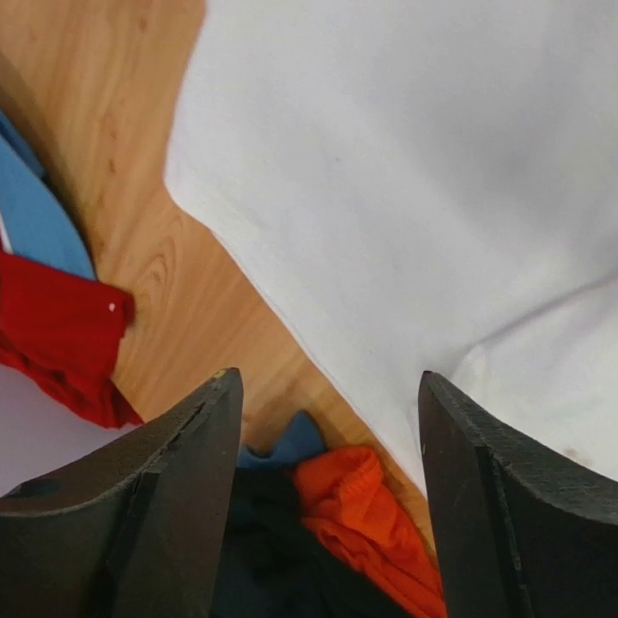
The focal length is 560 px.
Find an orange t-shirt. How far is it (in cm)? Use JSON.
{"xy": [356, 502], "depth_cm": 31.0}
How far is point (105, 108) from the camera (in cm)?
35.0
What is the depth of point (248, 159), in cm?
30.0
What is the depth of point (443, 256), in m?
0.256
